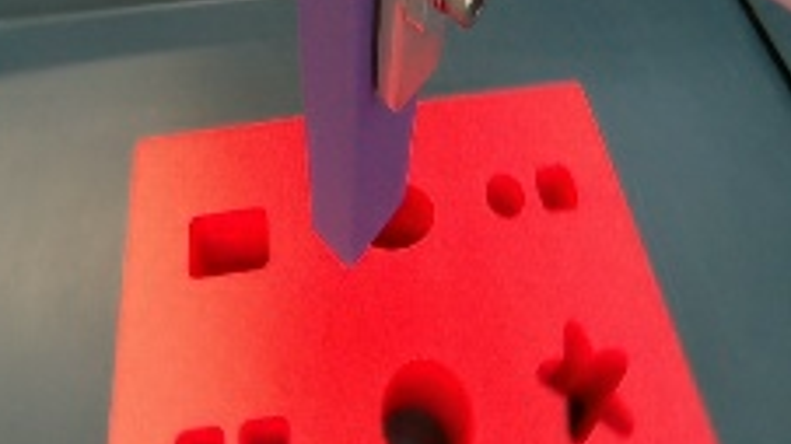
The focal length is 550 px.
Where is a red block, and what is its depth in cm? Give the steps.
Pixel: (502, 396)
Opposite edges: (120, 342), (677, 342)
Apparent span = 677 - 120 = 557 px
Actual span ≈ 22.7 cm
Distance from the camera = focal length · actual span / apparent span = 550 · 22.7 / 557 = 22.4 cm
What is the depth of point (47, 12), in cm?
37.2
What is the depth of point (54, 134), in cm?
32.9
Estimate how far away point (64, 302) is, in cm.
28.1
